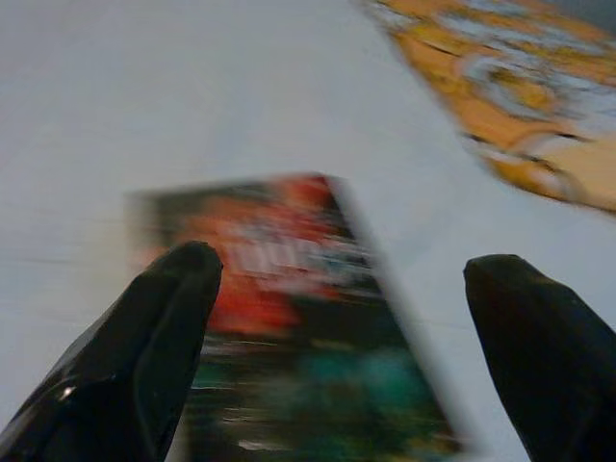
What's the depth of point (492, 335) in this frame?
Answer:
9 centimetres.
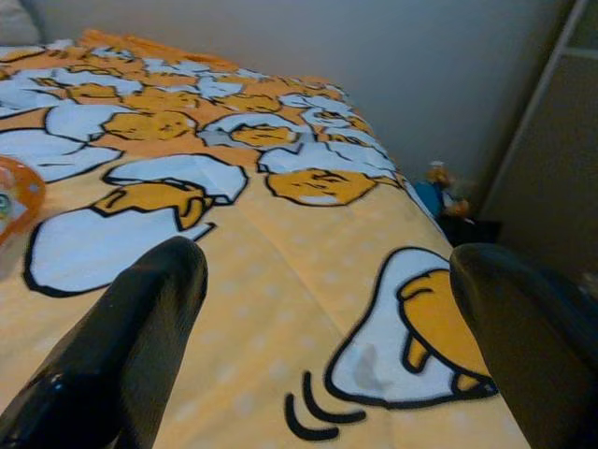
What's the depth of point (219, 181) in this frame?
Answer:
40 centimetres.
